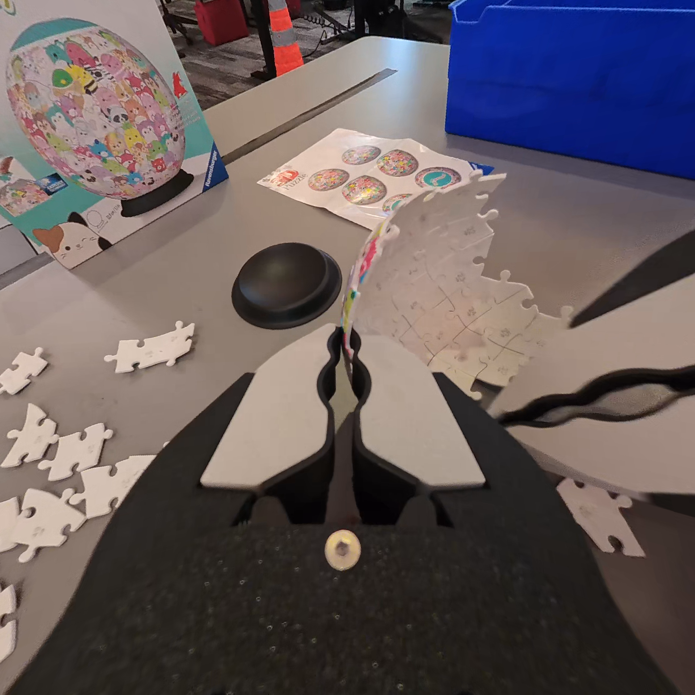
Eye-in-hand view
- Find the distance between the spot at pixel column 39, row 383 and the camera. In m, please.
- 0.212 meters
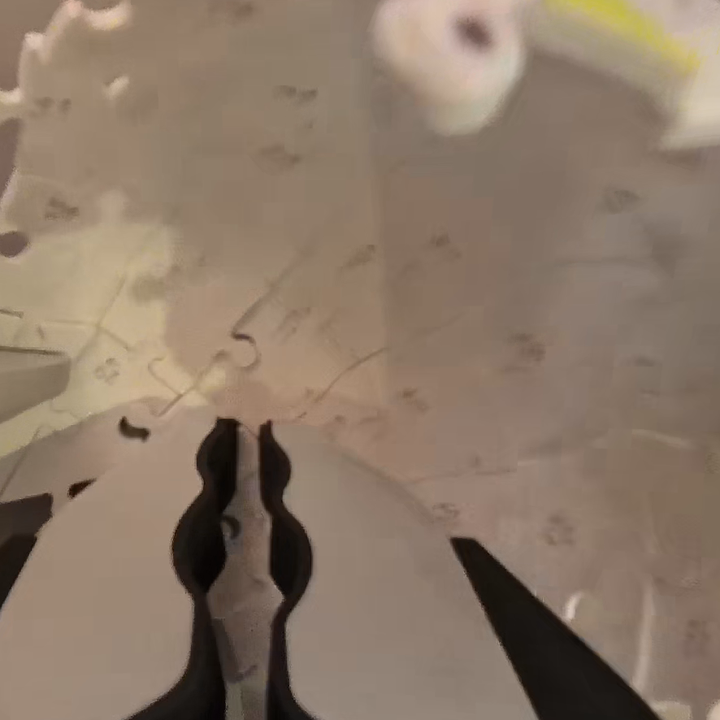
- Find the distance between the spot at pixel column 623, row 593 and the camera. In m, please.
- 0.101 meters
